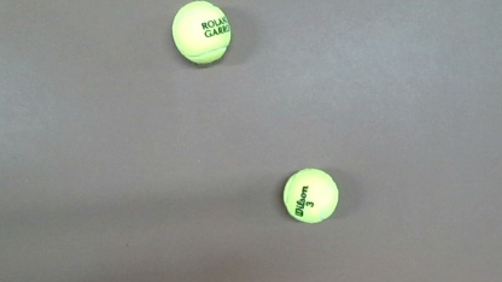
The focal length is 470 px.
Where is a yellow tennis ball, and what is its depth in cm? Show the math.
Location: (202, 27)
Opposite edges: (202, 1), (202, 63)
Span in pixels = 63 - 1 = 62 px
True span ≈ 6.8 cm
Depth = focal length × true span / span in pixels = 470 × 6.8 / 62 = 51.5 cm
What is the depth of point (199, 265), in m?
0.644
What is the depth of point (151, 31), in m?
0.585
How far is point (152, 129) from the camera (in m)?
0.609
